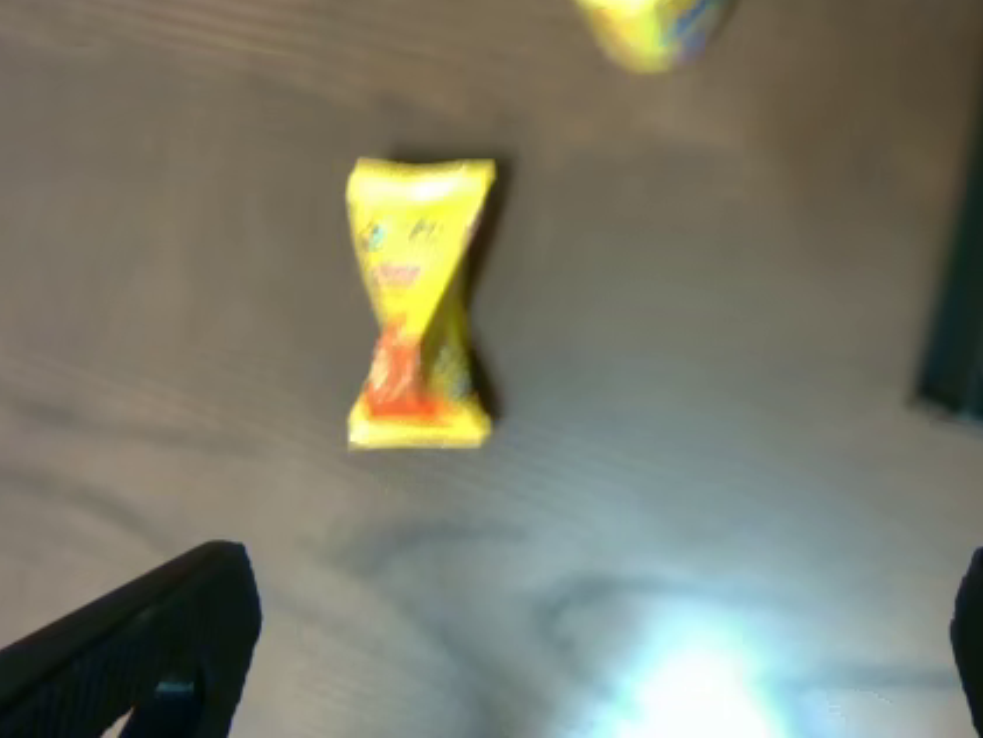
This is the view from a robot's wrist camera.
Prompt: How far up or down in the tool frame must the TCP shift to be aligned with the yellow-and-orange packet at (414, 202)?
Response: Shift 0.028 meters down.

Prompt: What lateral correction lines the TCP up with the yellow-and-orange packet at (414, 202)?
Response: Looks like 0.081 meters to the left.

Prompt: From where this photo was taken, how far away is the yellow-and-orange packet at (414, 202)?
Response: 0.332 meters.

